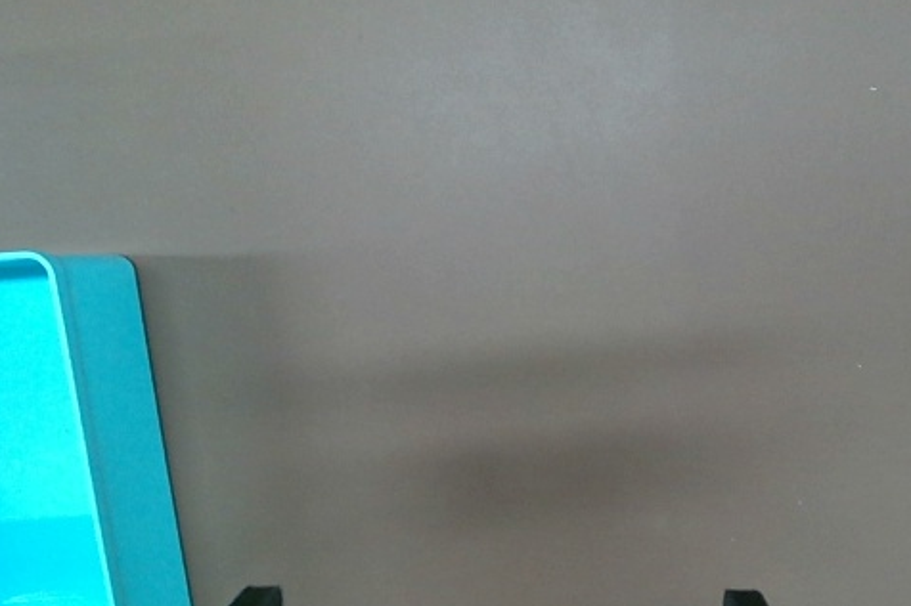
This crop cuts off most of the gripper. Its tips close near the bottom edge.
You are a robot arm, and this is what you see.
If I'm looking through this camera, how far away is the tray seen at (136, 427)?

51 cm

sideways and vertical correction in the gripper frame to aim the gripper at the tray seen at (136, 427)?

left 28 cm and down 4 cm

